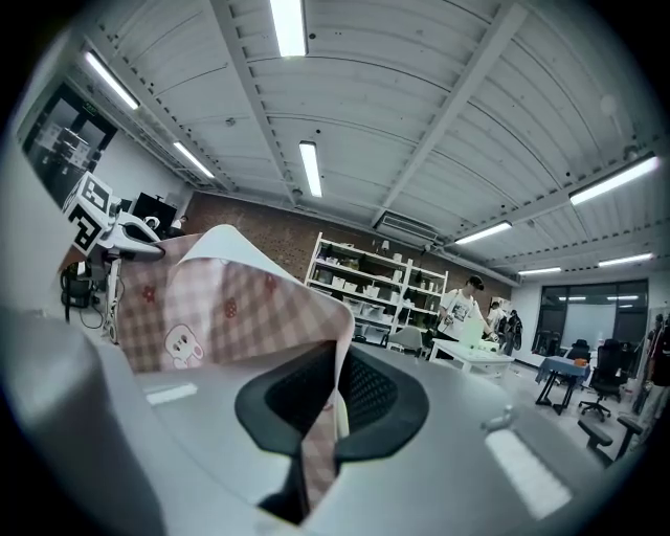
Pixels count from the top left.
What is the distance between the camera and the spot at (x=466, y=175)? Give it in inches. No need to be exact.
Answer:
Approximately 63 in
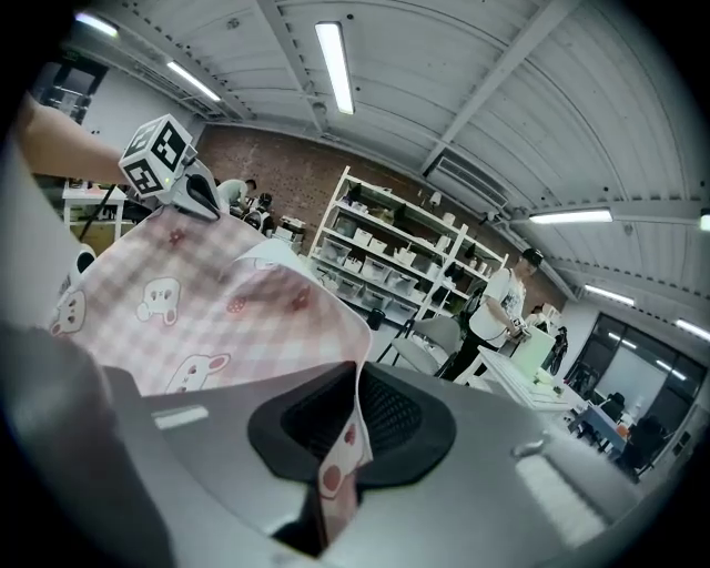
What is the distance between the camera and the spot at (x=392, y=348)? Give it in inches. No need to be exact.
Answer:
Approximately 80 in
